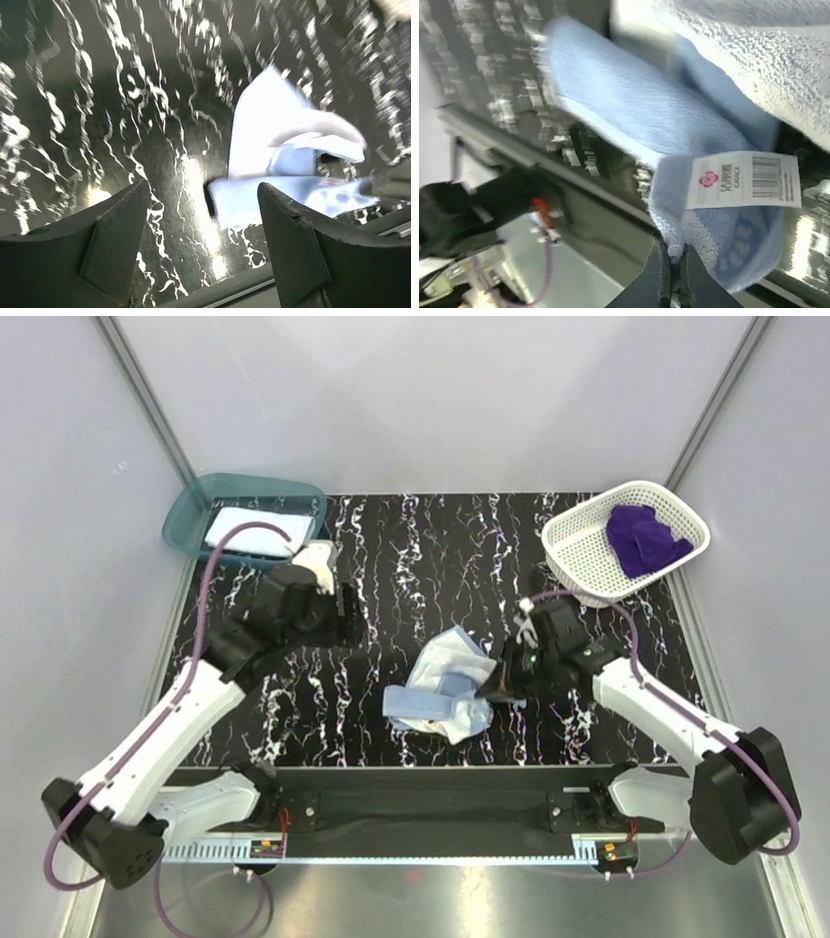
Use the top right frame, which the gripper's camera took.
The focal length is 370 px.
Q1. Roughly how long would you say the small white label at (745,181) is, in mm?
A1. 51 millimetres

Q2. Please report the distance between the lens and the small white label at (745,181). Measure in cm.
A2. 16.8 centimetres

